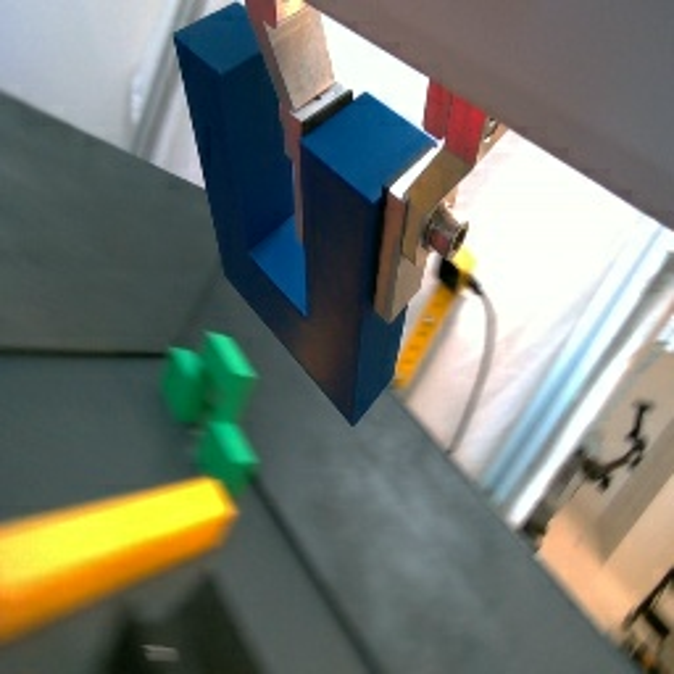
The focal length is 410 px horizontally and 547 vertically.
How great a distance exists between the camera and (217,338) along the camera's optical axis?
1.639 ft

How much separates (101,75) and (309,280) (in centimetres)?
120.2

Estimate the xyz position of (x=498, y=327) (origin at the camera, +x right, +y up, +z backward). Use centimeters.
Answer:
(26.8, 1.4, -65.0)

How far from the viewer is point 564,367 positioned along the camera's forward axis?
585 millimetres

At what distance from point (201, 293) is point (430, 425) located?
0.409 metres

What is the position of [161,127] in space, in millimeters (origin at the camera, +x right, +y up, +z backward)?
(-457, 436, -1121)

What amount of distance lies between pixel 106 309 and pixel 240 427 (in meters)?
0.202

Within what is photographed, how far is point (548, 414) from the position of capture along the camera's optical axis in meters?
0.588

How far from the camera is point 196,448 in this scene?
1.630ft

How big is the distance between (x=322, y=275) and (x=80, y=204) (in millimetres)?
454

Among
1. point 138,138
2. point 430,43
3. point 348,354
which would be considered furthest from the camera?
point 138,138

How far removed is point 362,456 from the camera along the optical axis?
1.728 feet

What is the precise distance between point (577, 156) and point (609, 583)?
12.619ft

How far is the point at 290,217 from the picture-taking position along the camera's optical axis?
20.3 cm

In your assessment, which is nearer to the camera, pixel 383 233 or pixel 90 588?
pixel 383 233

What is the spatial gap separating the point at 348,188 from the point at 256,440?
1.519 ft

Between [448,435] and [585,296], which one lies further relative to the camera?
[448,435]

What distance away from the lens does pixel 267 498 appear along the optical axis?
51.0 centimetres

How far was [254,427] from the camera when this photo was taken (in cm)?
55.6

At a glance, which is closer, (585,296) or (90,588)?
(90,588)

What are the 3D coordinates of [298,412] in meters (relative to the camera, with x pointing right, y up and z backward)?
(-0.041, -0.073, -0.558)

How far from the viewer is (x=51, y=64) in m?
0.994

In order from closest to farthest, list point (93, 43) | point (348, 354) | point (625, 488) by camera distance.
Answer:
point (348, 354), point (93, 43), point (625, 488)
